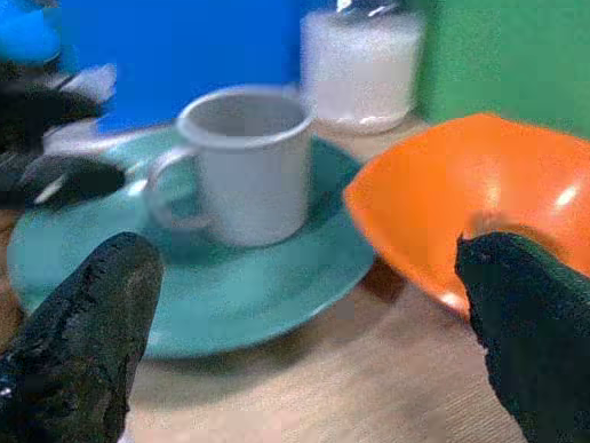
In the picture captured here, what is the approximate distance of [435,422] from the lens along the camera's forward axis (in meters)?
0.219

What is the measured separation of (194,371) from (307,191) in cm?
13.0

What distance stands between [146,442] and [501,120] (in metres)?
0.292

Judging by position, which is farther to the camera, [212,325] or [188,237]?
[188,237]

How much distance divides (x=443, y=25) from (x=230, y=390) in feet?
1.129

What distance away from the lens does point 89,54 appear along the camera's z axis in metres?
0.409

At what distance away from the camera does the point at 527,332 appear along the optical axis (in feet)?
0.260

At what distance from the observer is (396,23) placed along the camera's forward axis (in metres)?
0.384

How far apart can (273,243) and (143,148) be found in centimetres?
13.8

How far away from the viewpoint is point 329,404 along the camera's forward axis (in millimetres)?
226

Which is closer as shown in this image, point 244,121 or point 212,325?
point 212,325

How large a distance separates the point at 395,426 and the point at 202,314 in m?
0.113

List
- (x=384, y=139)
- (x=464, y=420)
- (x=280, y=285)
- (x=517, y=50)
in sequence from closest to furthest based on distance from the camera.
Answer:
(x=464, y=420) → (x=280, y=285) → (x=517, y=50) → (x=384, y=139)

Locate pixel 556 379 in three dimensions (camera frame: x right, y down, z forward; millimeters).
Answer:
(39, 24, 73)

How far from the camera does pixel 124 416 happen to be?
0.078 metres

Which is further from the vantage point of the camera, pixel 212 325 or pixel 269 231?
pixel 269 231

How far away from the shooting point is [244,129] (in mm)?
321

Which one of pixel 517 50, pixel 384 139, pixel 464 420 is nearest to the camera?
pixel 464 420

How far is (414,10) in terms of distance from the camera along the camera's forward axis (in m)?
0.390

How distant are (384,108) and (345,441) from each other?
0.961ft

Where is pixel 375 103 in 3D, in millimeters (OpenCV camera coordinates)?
(71, -105, 416)

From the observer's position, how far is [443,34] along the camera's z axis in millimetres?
405

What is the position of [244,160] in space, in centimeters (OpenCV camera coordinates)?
(-2.9, -3.4, 25.9)
